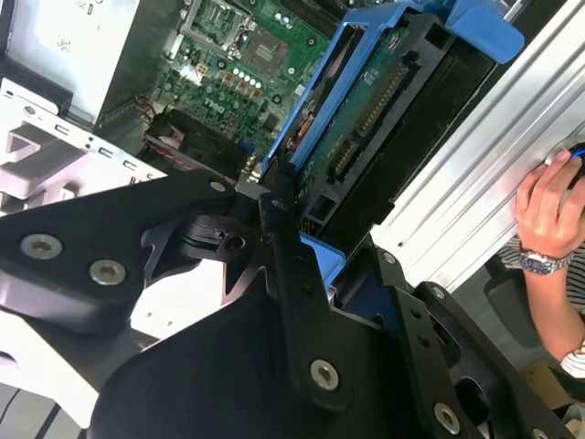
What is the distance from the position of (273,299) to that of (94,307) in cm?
3.6

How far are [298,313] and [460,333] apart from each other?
2.41 inches

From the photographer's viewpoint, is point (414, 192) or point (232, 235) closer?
point (232, 235)

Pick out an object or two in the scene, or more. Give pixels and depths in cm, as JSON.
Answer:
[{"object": "disk", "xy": [366, 120], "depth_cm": 11.6}]

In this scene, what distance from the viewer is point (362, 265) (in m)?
0.130

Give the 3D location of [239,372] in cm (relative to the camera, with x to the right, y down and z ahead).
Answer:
(-1.0, 2.9, 6.8)

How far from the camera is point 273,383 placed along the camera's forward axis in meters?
0.069

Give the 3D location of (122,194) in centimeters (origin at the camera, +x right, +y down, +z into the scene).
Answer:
(-4.2, -0.6, 9.0)

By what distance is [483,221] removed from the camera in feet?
1.779

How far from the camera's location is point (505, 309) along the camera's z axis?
2.259 ft

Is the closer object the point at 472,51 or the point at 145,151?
the point at 472,51

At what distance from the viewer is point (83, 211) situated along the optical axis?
0.079m

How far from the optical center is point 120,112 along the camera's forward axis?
34.8 cm

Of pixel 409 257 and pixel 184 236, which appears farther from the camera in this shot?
pixel 409 257

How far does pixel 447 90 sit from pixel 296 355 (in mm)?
88

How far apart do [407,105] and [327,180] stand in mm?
34

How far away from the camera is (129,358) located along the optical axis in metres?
0.062

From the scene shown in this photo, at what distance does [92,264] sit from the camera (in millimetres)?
69
